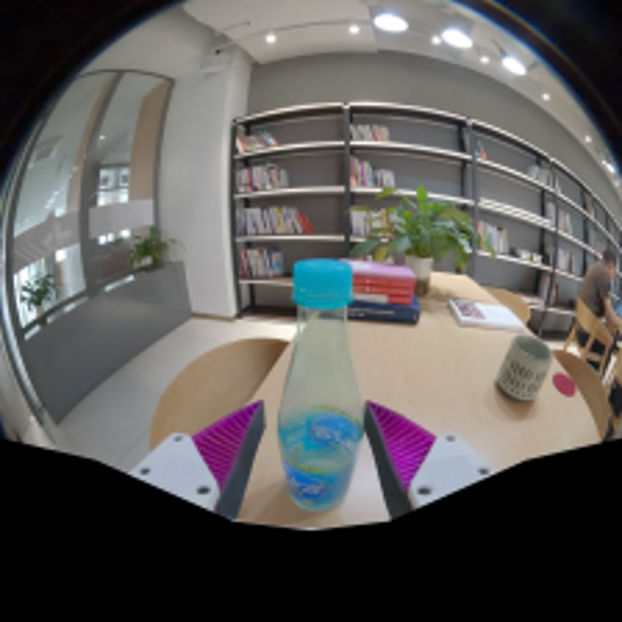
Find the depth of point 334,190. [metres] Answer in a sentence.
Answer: Looking through the camera, point 334,190 is about 1.79 m away.
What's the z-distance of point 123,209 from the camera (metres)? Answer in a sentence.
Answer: The depth of point 123,209 is 1.70 m.
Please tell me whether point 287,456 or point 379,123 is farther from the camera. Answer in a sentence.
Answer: Depth comparison of point 287,456 and point 379,123: the farther is point 379,123.
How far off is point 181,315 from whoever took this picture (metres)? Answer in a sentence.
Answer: Point 181,315 is at a depth of 2.36 m.
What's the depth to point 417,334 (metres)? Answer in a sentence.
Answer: Relative to the camera, point 417,334 sits at a depth of 0.52 m.
